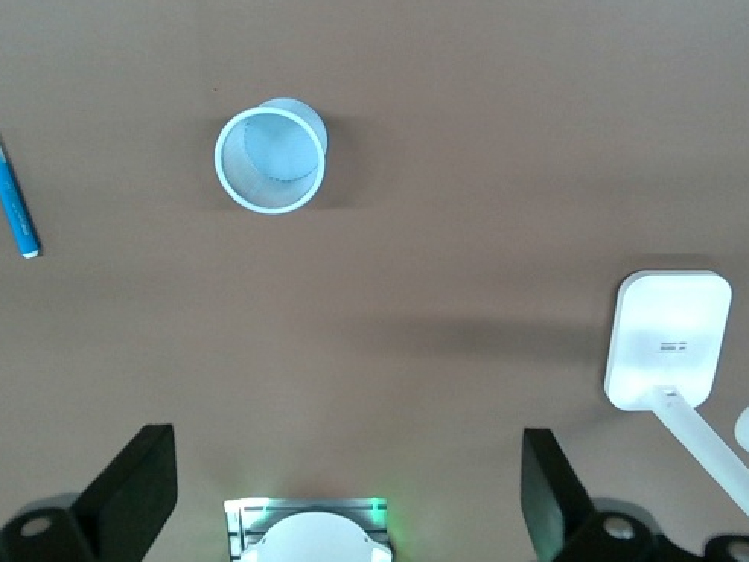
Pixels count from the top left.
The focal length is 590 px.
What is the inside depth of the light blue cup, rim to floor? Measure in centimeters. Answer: 9.1
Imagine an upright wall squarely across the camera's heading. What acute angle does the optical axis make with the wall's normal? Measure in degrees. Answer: 66
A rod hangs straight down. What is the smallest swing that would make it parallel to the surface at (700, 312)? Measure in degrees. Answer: 88
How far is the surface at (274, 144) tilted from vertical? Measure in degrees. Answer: 89
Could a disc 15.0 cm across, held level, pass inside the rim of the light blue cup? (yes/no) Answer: No
